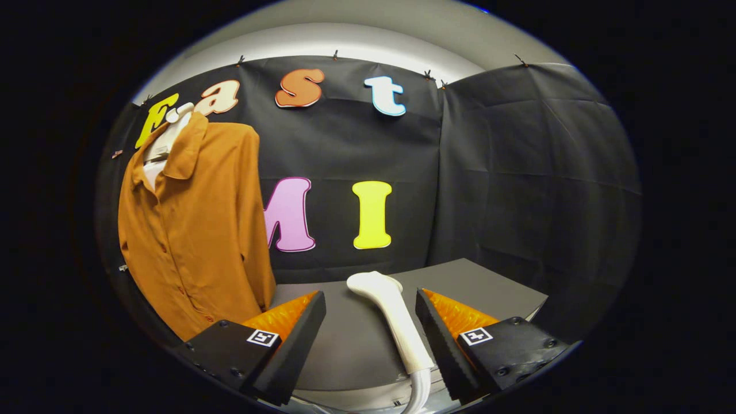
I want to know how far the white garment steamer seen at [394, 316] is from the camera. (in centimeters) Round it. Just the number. 23
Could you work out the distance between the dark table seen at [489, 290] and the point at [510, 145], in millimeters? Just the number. 695
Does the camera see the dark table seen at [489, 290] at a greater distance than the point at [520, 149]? no
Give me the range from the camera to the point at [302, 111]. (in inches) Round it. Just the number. 24
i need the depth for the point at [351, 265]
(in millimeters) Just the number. 784
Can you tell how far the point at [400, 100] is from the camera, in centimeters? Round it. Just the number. 75
